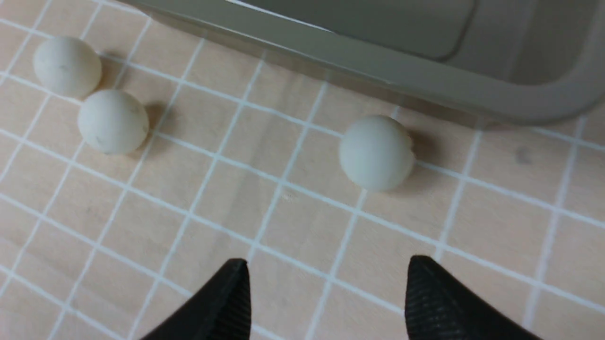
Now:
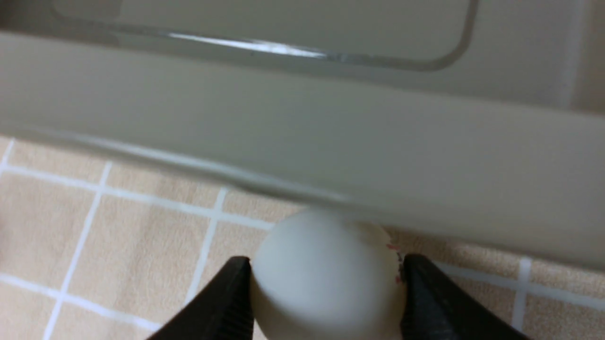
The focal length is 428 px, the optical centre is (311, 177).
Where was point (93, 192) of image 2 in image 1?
[237, 103]
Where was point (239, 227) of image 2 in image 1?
[320, 132]
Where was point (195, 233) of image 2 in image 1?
[295, 132]
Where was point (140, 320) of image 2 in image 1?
[261, 172]
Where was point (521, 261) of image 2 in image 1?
[466, 165]
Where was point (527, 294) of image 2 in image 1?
[466, 183]
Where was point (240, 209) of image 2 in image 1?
[322, 123]
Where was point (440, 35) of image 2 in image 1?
[447, 44]
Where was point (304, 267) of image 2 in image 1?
[362, 139]
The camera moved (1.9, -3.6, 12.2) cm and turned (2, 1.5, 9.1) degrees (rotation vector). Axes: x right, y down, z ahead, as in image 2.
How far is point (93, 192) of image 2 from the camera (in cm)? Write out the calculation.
In image 1: (237, 103)
Lens distortion: small
Without the rotation = (237, 103) rotated by (-2, -1.5, -9.1) degrees = (216, 131)
Parallax in x = 216 − 93 = 123 px
Pixels from centre = 216 − 311 = -95 px
Depth = (focal length × move right − pixels from centre × move ahead) ÷ parallax = (428 × 1.9 − (-95) × 12.2) ÷ 123 = (813.2 − (-1159)) ÷ 123 = 1972.2 ÷ 123 = 16.0 cm
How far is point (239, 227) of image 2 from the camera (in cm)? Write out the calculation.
In image 1: (320, 132)
Lens distortion: small
Without the rotation = (320, 132) rotated by (-2, -1.5, -9.1) degrees = (303, 147)
Parallax in y = 147 − 227 = -80 px
Pixels from centre = 147 − 177 = -30 px
Depth = (focal length × move down − pixels from centre × move ahead) ÷ parallax = (428 × (-3.6) − (-30) × 12.2) ÷ (-80) = (-1540.8 − (-366)) ÷ (-80) = -1174.8 ÷ (-80) = 14.7 cm
